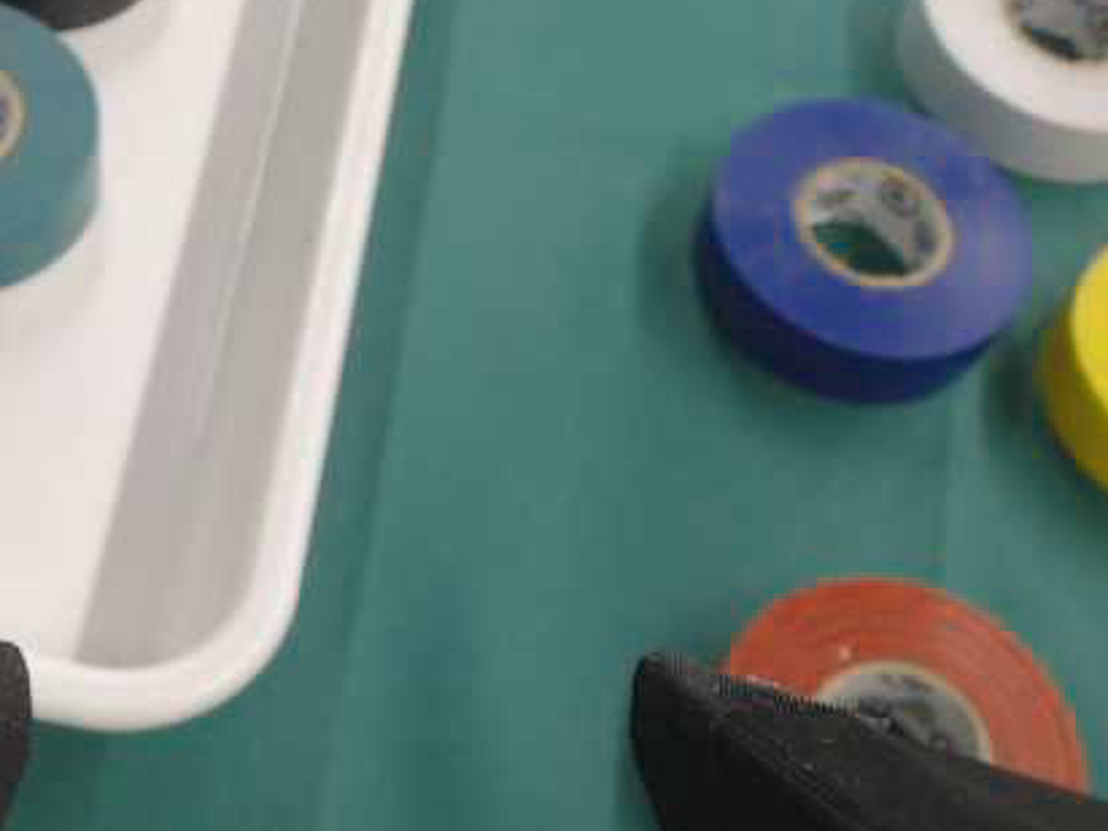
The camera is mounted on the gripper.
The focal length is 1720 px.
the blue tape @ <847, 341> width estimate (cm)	7.3
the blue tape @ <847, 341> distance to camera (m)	0.375
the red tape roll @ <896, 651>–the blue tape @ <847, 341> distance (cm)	7.5
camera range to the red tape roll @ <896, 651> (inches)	13.5
